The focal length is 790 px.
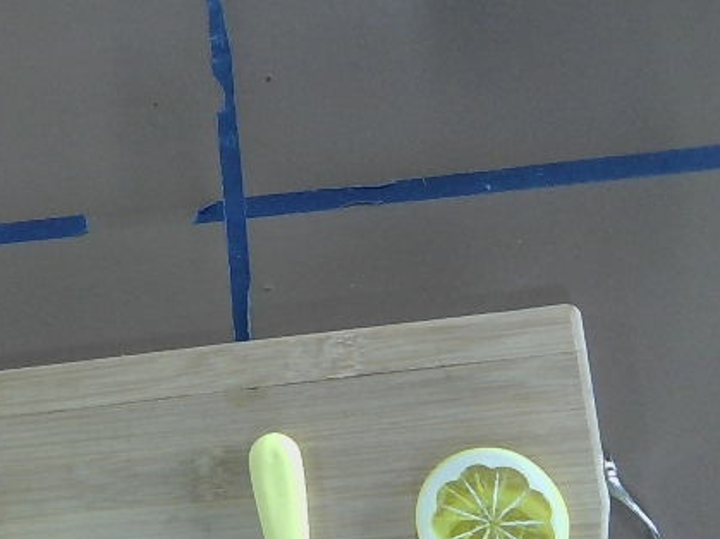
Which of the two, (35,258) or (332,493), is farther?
(35,258)

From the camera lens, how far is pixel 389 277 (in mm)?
351

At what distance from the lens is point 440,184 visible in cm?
34.7

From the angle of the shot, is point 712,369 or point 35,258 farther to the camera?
point 35,258

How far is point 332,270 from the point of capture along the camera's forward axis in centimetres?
35.4

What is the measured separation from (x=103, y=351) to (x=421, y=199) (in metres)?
0.163

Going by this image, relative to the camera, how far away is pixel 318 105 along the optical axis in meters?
0.353

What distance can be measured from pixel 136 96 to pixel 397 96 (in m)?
0.122

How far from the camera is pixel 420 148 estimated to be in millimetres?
348

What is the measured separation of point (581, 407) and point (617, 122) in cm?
11.9

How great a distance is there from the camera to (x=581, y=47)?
0.340 meters

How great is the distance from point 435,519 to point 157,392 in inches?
5.10

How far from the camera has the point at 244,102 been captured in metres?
0.357

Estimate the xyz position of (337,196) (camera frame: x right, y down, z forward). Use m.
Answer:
(-0.010, -0.033, 0.353)

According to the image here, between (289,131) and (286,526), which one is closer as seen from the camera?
(286,526)

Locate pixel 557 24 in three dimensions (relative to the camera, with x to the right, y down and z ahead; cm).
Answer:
(8.4, -10.5, 34.1)

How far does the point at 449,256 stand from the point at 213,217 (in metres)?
0.108

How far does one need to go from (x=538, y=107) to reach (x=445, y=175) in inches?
1.92

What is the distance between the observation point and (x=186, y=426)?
0.346 m

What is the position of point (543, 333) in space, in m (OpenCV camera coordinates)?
(0.074, 0.026, 0.330)

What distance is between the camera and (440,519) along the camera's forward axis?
32.5 cm
